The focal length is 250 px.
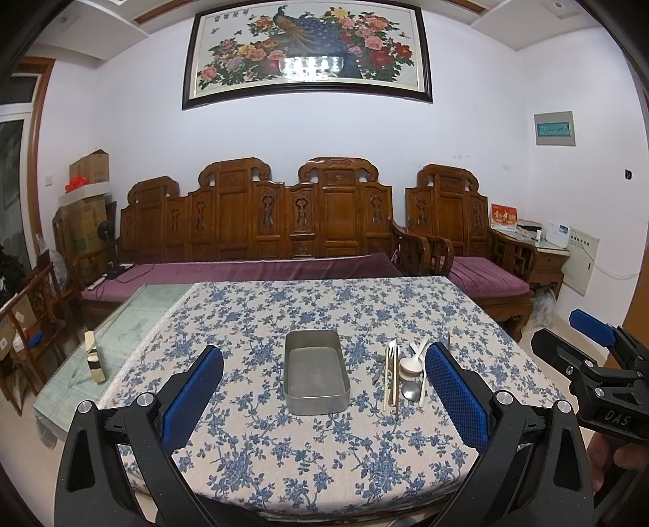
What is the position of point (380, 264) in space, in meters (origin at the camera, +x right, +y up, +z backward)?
(0.329, 0.070, -1.439)

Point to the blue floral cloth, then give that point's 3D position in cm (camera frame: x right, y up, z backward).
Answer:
[325,466], at (0.2, -30.0, -30.8)

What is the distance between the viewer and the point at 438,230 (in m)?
1.60

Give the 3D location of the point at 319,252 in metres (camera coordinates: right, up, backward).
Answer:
(-0.030, 0.151, -1.593)

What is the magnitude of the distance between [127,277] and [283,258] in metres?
1.10

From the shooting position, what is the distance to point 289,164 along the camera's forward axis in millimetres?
1519

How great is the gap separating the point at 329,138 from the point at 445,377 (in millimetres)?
1667

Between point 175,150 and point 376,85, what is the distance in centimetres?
150.2

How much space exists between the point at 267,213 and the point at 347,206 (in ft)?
1.70

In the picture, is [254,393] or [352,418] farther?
[254,393]

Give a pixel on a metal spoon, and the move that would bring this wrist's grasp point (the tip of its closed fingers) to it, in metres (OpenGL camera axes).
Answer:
(412, 391), offset (0.180, -0.202, -0.318)

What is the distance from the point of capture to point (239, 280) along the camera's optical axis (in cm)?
125.5

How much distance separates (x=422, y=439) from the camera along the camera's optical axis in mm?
342

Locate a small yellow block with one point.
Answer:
(93, 357)

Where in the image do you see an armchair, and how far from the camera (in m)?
(479, 276), 1.201 m

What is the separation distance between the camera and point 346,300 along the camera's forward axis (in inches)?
32.76

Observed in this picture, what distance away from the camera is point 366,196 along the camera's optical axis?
1.56 m

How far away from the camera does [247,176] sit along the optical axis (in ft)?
4.93

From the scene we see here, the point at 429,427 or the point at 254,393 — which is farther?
the point at 254,393

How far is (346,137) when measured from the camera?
146.1 cm

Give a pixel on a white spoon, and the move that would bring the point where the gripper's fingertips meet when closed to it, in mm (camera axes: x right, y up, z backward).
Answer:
[412,363], offset (198, -161, -381)

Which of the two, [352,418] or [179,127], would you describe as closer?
[352,418]

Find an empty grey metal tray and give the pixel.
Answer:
(316, 377)
